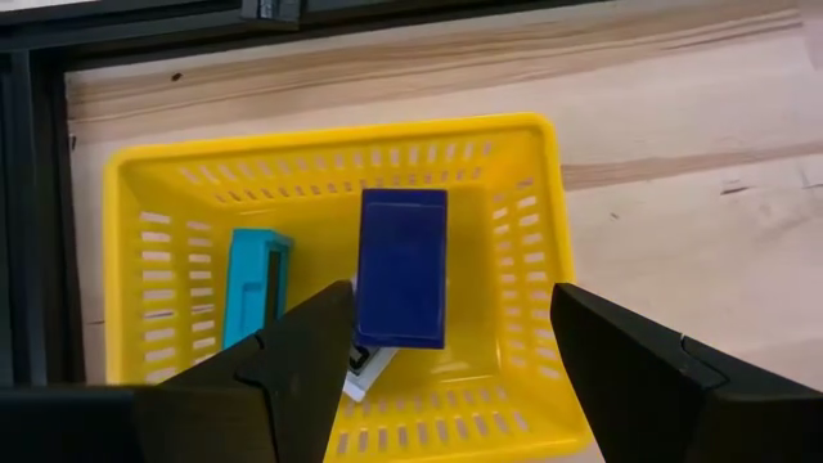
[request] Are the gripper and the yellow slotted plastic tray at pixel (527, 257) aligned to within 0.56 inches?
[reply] Nope
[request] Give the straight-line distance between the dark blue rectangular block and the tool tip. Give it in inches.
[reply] 2 inches
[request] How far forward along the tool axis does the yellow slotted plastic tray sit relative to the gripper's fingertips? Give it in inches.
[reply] 2 inches
